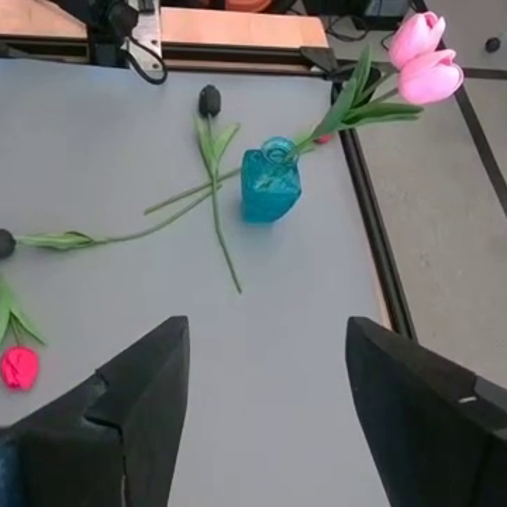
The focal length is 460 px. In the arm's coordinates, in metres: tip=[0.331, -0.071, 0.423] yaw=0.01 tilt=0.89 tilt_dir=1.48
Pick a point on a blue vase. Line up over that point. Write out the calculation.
Blue vase: pixel (272, 189)
Where the gripper would land: (185, 477)
Offset right in the image ≈ 0.084 m
Offset up in the image ≈ 0.304 m
Image right, in the arm's axes = (cos(yaw), sin(yaw)) = (cos(0.01), sin(0.01)) = (1.000, 0.010)
Image up, in the arm's axes = (-sin(yaw), cos(yaw)) = (-0.010, 1.000)
Move = offset right × image right + offset up × image up = 0.084 × (1.000, 0.010) + 0.304 × (-0.010, 1.000) = (0.081, 0.305) m
New position = tip + move = (0.331, -0.071) + (0.081, 0.305) = (0.412, 0.234) m
Distance to move = √(0.081² + 0.305²) = 0.316 m
Lined up already (within 0.02 m)? 0.316 ≥ 0.02, so no
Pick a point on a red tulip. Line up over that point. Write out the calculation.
Red tulip: pixel (19, 364)
Where the gripper would land: (185, 477)
Offset right in the image ≈ -0.183 m
Offset up in the image ≈ 0.105 m
Image right, in the arm's axes = (cos(yaw), sin(yaw)) = (cos(0.01), sin(0.01)) = (1.000, 0.010)
Image up, in the arm's axes = (-sin(yaw), cos(yaw)) = (-0.010, 1.000)
Move = offset right × image right + offset up × image up = -0.183 × (1.000, 0.010) + 0.105 × (-0.010, 1.000) = (-0.184, 0.103) m
New position = tip + move = (0.331, -0.071) + (-0.184, 0.103) = (0.147, 0.032) m
Distance to move = √((-0.184)² + 0.103²) = 0.211 m
Lined up already (within 0.02 m)? 0.211 ≥ 0.02, so no
